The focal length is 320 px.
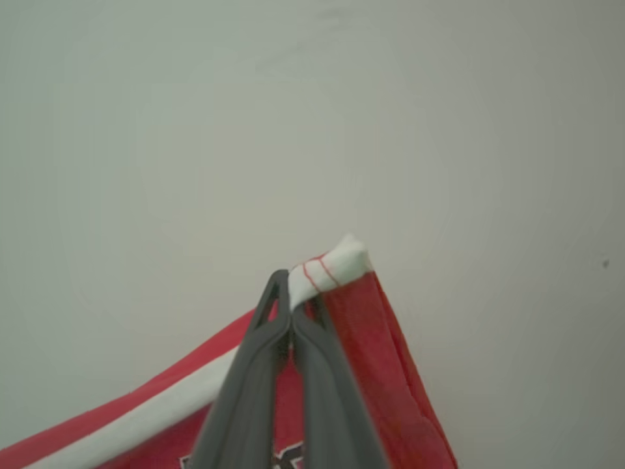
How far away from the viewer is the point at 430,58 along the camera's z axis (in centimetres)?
27.1

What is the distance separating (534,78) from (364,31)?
14.1cm

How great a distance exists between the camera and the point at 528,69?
0.27 m

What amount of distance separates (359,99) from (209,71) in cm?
13.2

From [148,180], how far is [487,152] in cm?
29.8

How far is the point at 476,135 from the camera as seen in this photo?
27.0 centimetres

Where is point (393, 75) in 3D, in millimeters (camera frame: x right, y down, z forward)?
(66, -130, 275)

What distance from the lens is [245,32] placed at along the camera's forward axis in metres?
0.28

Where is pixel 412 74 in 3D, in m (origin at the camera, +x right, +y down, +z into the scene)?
(0.081, -0.130, 0.273)

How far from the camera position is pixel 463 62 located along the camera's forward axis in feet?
0.88

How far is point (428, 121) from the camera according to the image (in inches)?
10.77

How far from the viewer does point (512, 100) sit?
0.27 m

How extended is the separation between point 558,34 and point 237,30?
261 mm

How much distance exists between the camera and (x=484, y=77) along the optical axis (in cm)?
26.8

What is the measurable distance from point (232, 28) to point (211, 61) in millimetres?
33

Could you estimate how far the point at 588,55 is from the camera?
0.862 feet

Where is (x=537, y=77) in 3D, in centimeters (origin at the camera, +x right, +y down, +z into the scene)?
(18.0, -12.6, 26.7)
